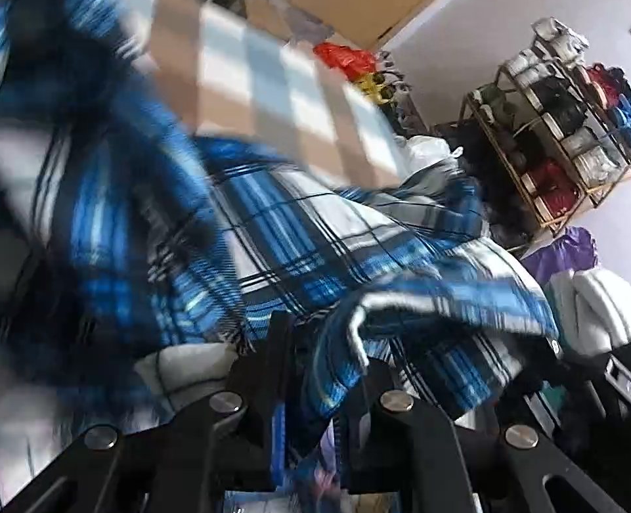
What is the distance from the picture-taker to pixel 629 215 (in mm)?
1156

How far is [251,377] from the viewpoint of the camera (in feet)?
0.293

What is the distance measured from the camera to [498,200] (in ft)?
4.546

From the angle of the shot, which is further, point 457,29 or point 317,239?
point 457,29

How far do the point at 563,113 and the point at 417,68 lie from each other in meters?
1.049

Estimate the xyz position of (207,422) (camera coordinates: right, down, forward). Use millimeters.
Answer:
(-21, 32, 72)

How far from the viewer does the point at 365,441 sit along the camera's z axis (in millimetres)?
76

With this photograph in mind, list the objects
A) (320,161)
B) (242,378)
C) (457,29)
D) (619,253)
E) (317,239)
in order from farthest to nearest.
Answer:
1. (457,29)
2. (619,253)
3. (320,161)
4. (317,239)
5. (242,378)

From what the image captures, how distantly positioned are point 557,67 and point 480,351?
4.832ft

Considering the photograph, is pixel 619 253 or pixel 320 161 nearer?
pixel 320 161

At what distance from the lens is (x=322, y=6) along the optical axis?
5.931 ft

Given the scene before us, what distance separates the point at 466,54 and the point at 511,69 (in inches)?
23.29

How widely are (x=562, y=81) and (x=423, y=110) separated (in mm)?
853

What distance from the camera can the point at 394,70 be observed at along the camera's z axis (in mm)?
1877

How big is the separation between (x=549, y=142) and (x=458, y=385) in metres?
1.407

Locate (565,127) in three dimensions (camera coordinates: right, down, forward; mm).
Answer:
(853, -421, 1143)

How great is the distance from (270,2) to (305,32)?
456 millimetres

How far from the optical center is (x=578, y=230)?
3.729 feet

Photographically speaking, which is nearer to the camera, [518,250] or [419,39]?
[518,250]

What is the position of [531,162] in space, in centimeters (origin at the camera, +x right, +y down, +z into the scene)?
(77.7, -32.4, 128.8)

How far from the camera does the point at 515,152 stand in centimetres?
131.6

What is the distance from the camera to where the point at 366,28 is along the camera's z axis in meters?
2.004

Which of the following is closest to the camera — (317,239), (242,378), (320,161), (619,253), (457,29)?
(242,378)
